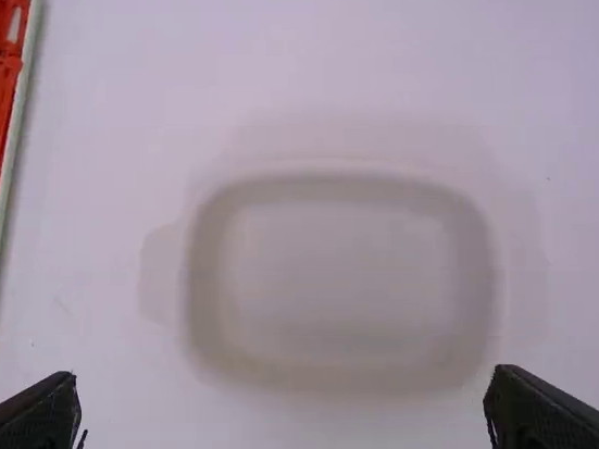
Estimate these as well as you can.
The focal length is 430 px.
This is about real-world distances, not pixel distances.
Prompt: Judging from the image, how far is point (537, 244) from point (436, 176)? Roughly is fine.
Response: 8 centimetres

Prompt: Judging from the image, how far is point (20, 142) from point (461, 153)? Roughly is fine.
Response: 32 centimetres

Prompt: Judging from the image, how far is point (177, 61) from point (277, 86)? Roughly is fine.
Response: 8 centimetres

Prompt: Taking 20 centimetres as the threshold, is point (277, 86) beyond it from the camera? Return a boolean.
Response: true

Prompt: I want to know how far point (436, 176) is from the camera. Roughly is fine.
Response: 30 centimetres

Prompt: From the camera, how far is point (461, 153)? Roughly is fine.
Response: 30 centimetres

